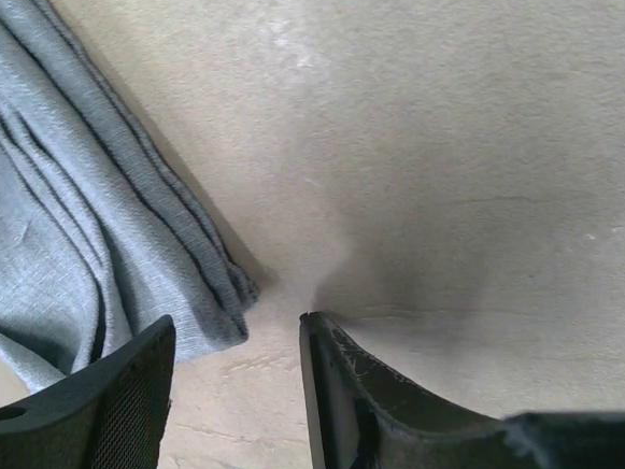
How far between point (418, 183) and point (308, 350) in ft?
0.195

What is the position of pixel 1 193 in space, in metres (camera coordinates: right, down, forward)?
(-0.131, -0.018, 0.182)

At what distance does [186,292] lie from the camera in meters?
0.153

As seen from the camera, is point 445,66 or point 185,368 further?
point 185,368

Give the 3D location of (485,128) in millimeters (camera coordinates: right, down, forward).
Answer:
(39, -24, 110)

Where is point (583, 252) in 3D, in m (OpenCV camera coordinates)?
(0.063, 0.004, 0.114)

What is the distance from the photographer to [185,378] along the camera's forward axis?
198 mm

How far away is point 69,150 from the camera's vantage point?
14.5cm

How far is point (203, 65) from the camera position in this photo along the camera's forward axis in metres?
0.128

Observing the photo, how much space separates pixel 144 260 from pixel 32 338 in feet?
0.307

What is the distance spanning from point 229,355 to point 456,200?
107mm

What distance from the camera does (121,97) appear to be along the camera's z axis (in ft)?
0.473

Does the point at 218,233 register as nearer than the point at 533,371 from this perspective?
No

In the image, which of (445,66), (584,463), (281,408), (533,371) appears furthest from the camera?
(281,408)

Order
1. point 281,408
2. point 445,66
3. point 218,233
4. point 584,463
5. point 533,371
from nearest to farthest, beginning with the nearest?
point 584,463 → point 445,66 → point 533,371 → point 218,233 → point 281,408

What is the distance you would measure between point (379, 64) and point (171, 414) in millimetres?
186

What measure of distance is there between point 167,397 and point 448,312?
0.272ft

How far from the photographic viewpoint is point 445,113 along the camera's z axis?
0.365 feet

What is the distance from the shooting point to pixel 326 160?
0.419 feet

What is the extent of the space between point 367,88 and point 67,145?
98 millimetres

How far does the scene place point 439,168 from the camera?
0.386 feet

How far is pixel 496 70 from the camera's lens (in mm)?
104

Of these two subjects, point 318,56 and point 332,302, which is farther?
point 332,302
